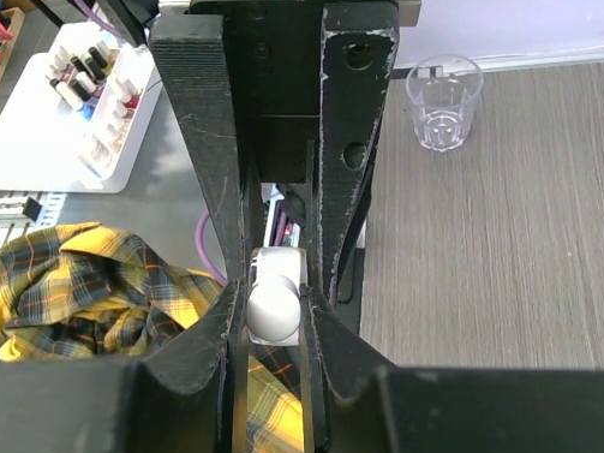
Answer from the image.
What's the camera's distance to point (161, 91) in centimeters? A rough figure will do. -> about 78 cm
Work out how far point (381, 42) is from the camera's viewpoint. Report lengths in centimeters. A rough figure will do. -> about 13 cm
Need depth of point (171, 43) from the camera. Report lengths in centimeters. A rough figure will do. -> about 13 cm
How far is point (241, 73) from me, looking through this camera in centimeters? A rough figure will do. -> about 16 cm
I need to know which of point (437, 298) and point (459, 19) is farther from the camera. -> point (459, 19)
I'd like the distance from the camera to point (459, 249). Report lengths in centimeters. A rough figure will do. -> about 53 cm
